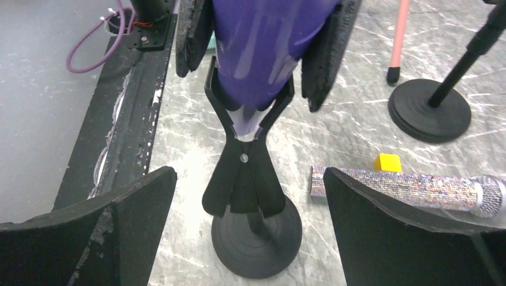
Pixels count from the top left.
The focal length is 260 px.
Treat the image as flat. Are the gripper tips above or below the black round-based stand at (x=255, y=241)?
Above
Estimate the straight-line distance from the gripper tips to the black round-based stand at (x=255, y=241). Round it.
Roughly 19 cm
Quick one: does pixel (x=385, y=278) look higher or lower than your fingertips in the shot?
Lower
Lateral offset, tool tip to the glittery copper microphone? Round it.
Right 25 cm
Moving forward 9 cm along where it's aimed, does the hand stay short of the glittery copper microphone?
No
